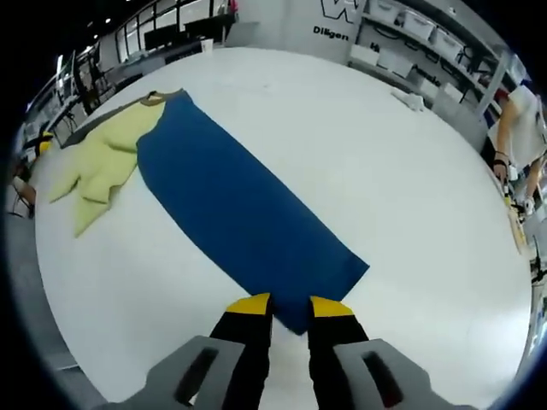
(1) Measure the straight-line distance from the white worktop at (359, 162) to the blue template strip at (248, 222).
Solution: 16.9 cm
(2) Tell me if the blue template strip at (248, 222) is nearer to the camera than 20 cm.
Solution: Yes
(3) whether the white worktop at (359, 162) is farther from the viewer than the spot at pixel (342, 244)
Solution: Yes
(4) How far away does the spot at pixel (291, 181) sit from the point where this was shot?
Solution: 19.3 cm
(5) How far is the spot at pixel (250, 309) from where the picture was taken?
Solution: 9.0 cm
